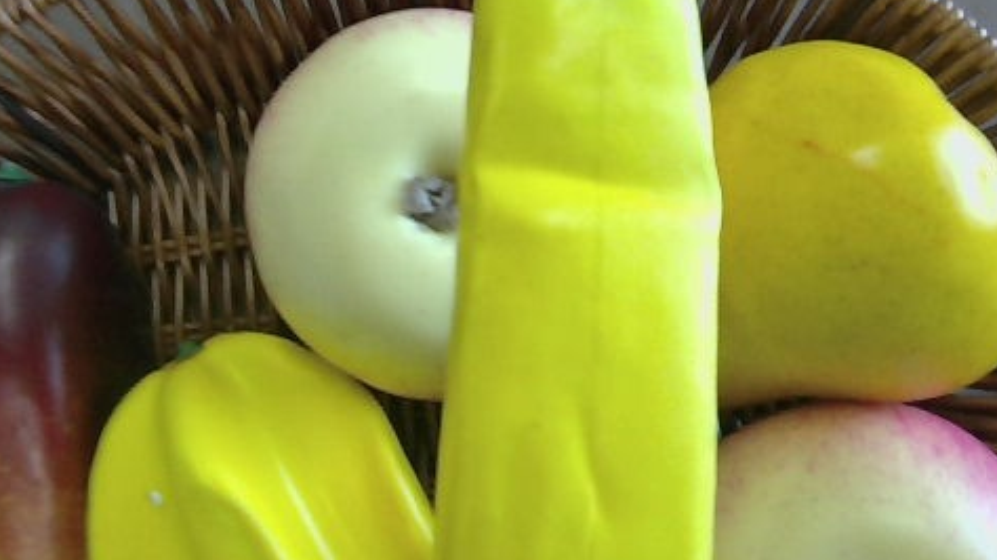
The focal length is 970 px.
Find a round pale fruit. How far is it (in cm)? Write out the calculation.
Location: (356, 142)
Edge pixels: (341, 368), (363, 21)
Span in the image = √((363 − 341)² + (368 − 21)²) = 348 px
True span ≈ 7.5 cm
Distance from the camera = focal length × true span ÷ span in the image = 970 × 7.5 ÷ 348 = 20.9 cm
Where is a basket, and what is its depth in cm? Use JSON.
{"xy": [123, 76], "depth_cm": 24.8}
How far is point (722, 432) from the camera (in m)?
0.22
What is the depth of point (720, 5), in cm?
24.2
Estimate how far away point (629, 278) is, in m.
0.08
